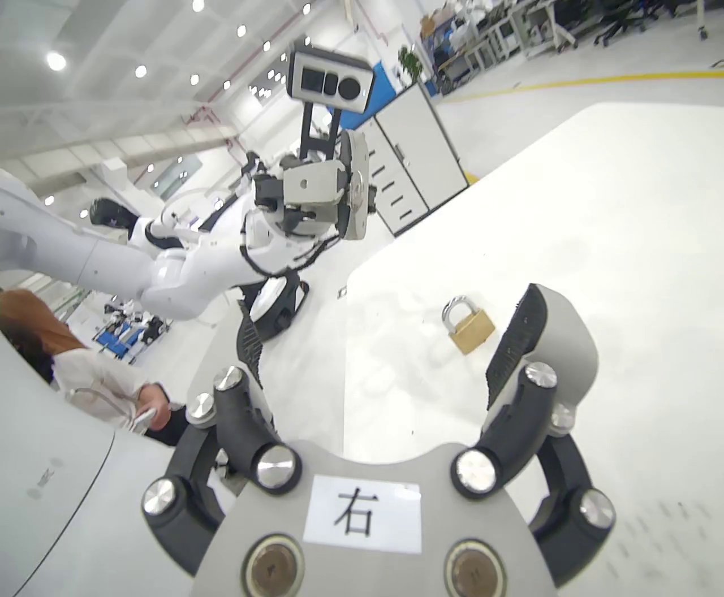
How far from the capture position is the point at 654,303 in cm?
19.7

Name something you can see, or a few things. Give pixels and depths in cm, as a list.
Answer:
- brass padlock (469,325): 27.0 cm

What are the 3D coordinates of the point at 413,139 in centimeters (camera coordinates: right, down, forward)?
(34.7, -107.2, 195.0)

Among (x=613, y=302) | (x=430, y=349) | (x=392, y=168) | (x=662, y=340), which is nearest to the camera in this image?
(x=662, y=340)

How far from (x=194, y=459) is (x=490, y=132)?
3425 mm

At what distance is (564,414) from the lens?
71mm

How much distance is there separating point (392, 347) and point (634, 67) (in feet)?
10.40

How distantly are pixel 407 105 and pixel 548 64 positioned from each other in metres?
2.92

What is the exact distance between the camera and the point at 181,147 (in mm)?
5052

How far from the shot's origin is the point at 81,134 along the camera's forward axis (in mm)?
3712

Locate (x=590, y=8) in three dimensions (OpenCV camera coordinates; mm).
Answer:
(2808, -3502, 2952)

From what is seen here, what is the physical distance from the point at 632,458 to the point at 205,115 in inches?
288.35

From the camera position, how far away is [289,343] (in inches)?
84.43

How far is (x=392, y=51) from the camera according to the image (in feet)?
16.75

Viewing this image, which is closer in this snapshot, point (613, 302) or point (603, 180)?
point (613, 302)

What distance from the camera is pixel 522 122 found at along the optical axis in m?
2.44

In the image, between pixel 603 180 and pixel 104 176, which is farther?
pixel 104 176

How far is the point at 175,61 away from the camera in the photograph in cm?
399.8
